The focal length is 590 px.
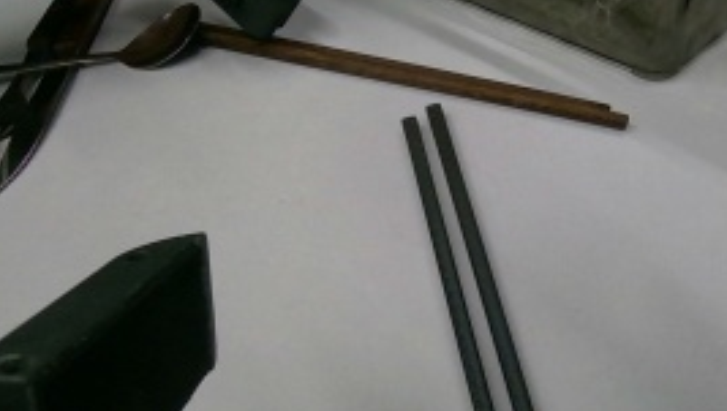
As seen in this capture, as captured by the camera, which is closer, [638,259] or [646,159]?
[638,259]

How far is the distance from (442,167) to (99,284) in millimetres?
152

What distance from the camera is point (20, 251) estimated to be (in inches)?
9.48

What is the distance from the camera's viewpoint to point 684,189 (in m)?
0.180

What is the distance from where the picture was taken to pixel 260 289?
19.7 centimetres

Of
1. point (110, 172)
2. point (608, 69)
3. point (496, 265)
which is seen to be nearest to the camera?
point (496, 265)

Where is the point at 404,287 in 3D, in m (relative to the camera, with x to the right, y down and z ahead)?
(0.013, 0.025, 0.183)

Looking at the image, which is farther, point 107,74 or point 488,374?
point 107,74

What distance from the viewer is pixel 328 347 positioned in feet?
0.576

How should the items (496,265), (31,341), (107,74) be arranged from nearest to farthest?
(31,341) → (496,265) → (107,74)

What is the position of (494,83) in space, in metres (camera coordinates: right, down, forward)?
(0.053, -0.049, 0.234)

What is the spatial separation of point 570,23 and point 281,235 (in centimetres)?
14.4

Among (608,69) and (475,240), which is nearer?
(475,240)

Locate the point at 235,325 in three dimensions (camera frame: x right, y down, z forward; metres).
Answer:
(-0.039, 0.037, 0.190)

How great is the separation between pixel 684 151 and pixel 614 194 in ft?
0.104

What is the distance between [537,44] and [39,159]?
227mm

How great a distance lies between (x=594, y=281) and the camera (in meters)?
0.166

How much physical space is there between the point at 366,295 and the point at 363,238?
24 millimetres

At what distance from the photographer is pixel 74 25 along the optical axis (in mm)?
348

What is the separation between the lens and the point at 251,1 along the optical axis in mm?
279

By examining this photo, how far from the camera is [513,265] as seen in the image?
0.583 ft

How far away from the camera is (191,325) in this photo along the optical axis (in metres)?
0.086

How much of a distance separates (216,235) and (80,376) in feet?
0.518
